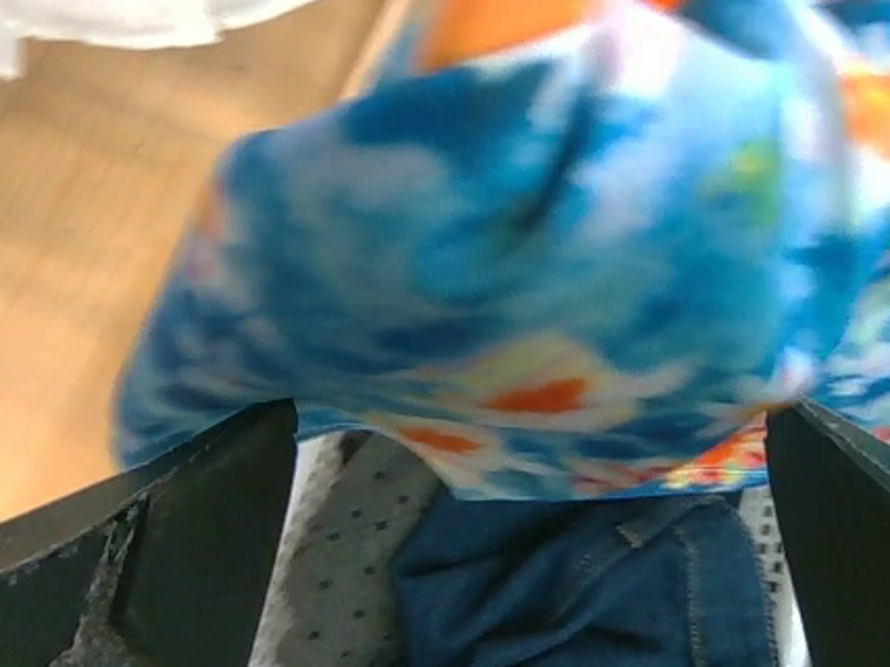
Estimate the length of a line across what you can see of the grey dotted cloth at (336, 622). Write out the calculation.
True size ≈ 5.2 cm
Edges: (292, 613), (400, 636)
Size in pixels = √((400 − 292)² + (636 − 613)²) = 110 px
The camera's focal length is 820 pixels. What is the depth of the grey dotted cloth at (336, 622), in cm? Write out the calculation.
Depth = focal length × true size / size in pixels = 820 × 5.2 / 110 = 38.8 cm
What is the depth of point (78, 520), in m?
0.091
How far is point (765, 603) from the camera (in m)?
0.381
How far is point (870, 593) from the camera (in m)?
0.103
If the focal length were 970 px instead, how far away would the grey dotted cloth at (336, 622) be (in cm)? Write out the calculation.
Depth = focal length × true size / size in pixels = 970 × 5.2 / 110 = 45.9 cm
